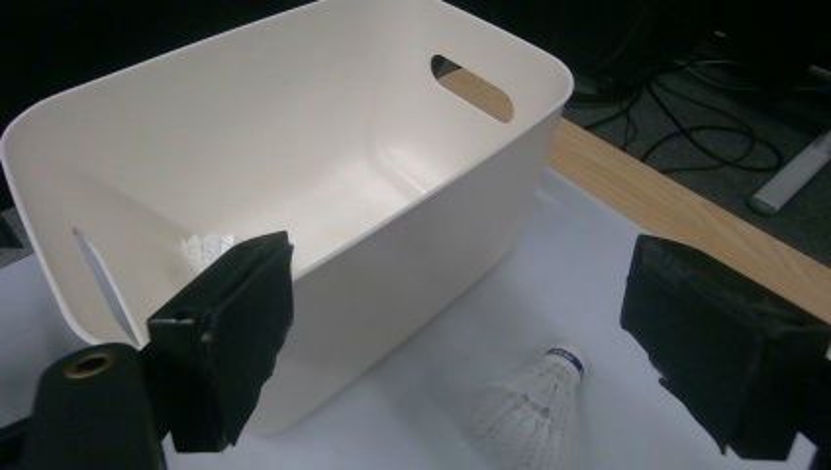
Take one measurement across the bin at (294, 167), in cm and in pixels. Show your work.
Actual size ≈ 22.6 cm
Edges: (59, 303), (560, 115)
Size in the image = √((560 − 59)² + (303 − 115)²) = 535 px
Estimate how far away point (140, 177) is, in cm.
27.3
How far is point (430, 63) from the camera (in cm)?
32.7
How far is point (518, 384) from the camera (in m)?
0.261
